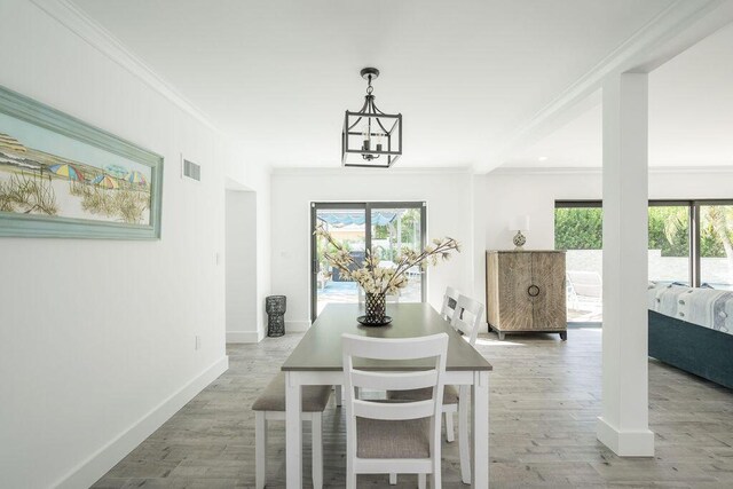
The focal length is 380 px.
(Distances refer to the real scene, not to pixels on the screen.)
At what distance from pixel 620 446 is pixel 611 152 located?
6.01 feet

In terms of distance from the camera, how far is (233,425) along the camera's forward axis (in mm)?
2803

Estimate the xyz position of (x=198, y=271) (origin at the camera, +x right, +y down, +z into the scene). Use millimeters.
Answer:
(-1554, 255, 3531)

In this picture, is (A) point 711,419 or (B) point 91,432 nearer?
(B) point 91,432

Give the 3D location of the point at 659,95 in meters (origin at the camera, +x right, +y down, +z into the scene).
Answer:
(2.42, -1.23, 3.15)

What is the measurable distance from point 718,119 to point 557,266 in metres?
2.37

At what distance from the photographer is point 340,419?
289 cm

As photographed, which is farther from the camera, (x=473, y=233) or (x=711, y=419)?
(x=473, y=233)

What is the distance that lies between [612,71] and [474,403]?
2211 mm

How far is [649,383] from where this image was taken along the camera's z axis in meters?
3.64

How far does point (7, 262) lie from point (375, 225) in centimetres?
477

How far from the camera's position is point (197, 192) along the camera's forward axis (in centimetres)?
352

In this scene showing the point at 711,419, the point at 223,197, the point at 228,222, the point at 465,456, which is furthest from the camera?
the point at 228,222

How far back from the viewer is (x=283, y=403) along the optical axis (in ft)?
6.64

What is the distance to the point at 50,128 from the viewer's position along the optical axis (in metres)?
1.80

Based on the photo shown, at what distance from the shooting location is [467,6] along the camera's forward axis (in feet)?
6.25

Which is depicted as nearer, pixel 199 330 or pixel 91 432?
pixel 91 432

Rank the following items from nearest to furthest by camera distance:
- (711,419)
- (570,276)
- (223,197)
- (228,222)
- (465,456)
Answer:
(465,456)
(711,419)
(223,197)
(228,222)
(570,276)

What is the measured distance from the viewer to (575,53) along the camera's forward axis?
2.38 metres

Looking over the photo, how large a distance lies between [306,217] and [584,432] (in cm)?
446

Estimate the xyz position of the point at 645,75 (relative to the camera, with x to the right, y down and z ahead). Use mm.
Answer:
(1696, -1031, 2318)

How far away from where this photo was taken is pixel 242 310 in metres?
5.21

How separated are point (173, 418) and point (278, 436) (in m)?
0.92
